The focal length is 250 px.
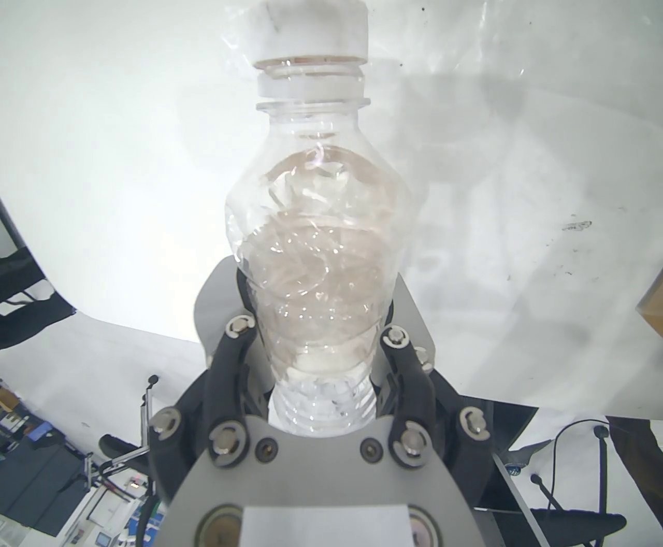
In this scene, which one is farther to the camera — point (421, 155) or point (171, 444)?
point (421, 155)

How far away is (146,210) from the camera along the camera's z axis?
0.551 ft

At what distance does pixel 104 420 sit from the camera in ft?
7.634

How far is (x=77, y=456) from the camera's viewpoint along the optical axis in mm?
2930

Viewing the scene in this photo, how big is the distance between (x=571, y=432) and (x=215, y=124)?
183.2 cm

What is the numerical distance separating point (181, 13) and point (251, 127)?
0.057 metres

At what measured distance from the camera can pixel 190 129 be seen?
0.131m

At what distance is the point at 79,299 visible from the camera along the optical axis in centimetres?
25.2

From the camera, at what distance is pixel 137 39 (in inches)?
4.37

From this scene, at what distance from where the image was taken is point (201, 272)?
187 mm

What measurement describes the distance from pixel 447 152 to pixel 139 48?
0.526 feet

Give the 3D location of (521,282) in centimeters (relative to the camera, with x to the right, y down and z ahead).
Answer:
(11.2, 0.4, 13.5)

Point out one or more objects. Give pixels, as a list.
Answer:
- clear bottle [316,217]

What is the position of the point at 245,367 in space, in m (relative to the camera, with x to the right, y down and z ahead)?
(-0.026, 0.031, 0.083)

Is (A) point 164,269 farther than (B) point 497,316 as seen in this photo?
Yes

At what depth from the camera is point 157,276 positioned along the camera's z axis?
20.3 cm

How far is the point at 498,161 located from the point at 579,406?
0.676ft

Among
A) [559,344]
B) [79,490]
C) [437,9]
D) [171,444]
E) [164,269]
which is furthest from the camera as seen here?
[79,490]
